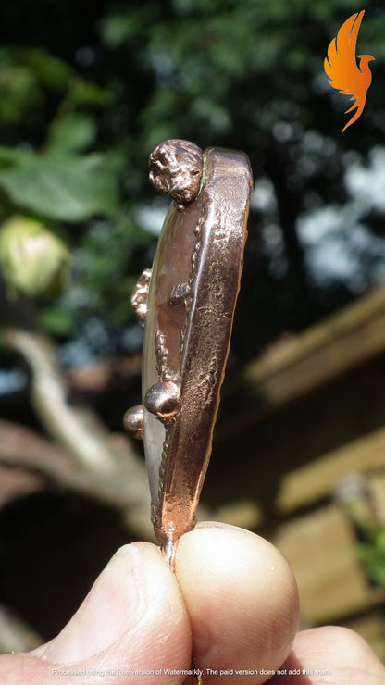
**Question:** From where this photo was taken, how far away is the spot at pixel (219, 342)?
[A] 3 inches [B] 5 inches [C] 2 inches
**Answer:** B

**Question:** How much distance separates the camera from the pendant near (187, 325)?
[A] 5 inches [B] 16 inches [C] 3 inches [D] 9 inches
**Answer:** A

**Question:** From where this photo was taken, how far away is the spot at pixel (169, 562) in inches? A rough figure will do.
**Answer:** 5 inches.

**Question:** the depth at the spot at pixel (169, 356)?
[A] 10 inches [B] 5 inches
**Answer:** B

**Question:** Find the distance between the spot at pixel (267, 578) and the camera.
[A] 5 inches [B] 9 inches [C] 32 inches [D] 17 inches
**Answer:** A

